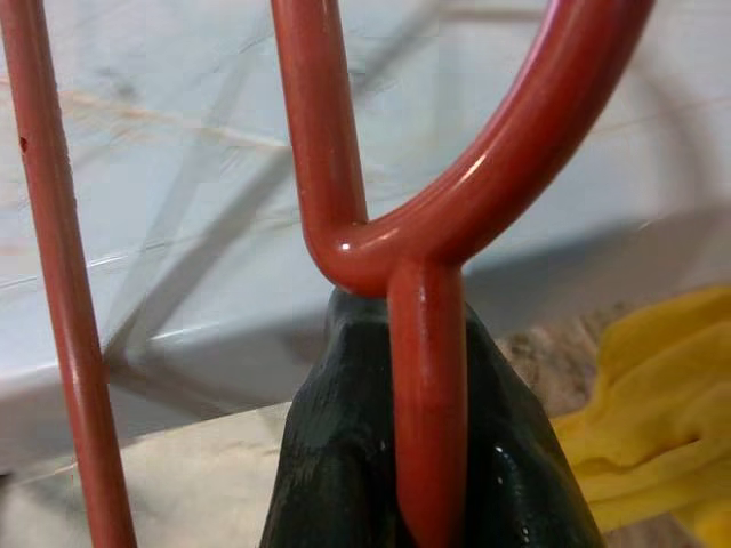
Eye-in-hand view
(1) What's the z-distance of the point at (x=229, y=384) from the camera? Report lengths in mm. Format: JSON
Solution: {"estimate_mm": 121}
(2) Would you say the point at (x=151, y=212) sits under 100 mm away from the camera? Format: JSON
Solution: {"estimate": false}
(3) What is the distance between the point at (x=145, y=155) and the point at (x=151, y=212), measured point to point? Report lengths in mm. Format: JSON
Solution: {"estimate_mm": 23}
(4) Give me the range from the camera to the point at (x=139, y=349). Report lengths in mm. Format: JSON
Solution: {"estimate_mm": 110}
